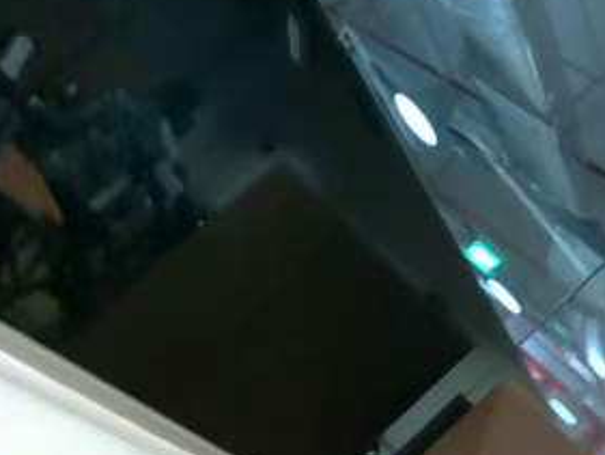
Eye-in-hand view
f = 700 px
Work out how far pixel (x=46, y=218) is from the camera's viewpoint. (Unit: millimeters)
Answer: 698
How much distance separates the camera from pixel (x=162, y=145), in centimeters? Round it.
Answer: 72
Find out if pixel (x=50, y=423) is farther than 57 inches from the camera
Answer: Nope
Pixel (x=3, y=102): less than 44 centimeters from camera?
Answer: Nope
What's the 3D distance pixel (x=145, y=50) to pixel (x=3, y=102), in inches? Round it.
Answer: 5
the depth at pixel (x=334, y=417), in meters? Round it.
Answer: 1.06
